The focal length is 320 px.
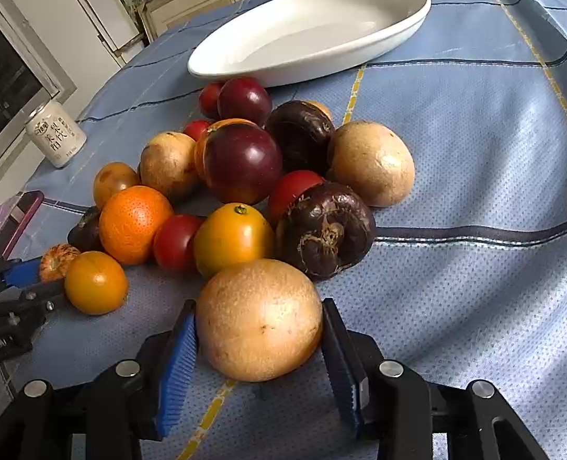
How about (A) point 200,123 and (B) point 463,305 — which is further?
(A) point 200,123

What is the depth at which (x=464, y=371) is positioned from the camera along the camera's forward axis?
0.087 m

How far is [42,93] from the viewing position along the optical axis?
3.511ft

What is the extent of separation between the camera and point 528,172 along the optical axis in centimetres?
13.0

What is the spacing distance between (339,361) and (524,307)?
2.85 inches

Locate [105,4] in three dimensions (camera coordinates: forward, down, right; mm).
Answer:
(1142, -1146, -874)

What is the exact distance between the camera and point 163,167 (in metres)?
0.184

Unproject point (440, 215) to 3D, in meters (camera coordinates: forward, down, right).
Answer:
(0.138, -0.007, 0.074)

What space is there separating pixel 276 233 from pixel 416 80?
0.165 meters

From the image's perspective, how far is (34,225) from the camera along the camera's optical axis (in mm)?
305

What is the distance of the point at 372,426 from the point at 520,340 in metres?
0.066

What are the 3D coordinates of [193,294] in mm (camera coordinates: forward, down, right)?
(157, 33, -46)

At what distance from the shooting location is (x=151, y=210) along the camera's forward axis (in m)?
0.166

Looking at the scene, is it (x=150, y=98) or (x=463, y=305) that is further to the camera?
(x=150, y=98)

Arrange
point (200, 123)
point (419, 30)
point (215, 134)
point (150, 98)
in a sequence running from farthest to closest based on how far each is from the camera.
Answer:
point (150, 98) → point (419, 30) → point (200, 123) → point (215, 134)

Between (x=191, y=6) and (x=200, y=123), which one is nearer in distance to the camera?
(x=200, y=123)

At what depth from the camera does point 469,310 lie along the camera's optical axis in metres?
0.106

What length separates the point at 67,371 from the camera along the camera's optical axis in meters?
0.147

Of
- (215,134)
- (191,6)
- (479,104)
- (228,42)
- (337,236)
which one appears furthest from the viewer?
(191,6)

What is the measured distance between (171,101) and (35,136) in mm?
203

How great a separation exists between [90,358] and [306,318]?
132 mm

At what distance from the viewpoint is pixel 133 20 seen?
4.317 feet

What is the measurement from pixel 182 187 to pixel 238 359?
125 millimetres
